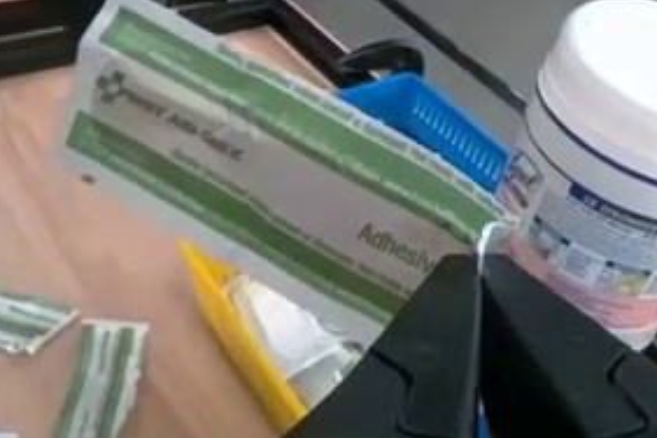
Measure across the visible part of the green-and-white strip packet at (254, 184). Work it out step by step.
Real size ≈ 3.2 cm
Edge pixels: (214, 253), (313, 87)
Apparent size = √((313 − 214)² + (253 − 87)²) = 193 px
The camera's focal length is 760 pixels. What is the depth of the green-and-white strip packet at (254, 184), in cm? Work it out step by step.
Depth = focal length × real size / apparent size = 760 × 3.2 / 193 = 12.6 cm
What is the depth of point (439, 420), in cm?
6.1
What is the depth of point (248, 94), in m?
0.116
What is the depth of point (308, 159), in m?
0.115
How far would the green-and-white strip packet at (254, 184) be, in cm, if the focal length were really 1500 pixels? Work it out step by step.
Depth = focal length × real size / apparent size = 1500 × 3.2 / 193 = 24.9 cm
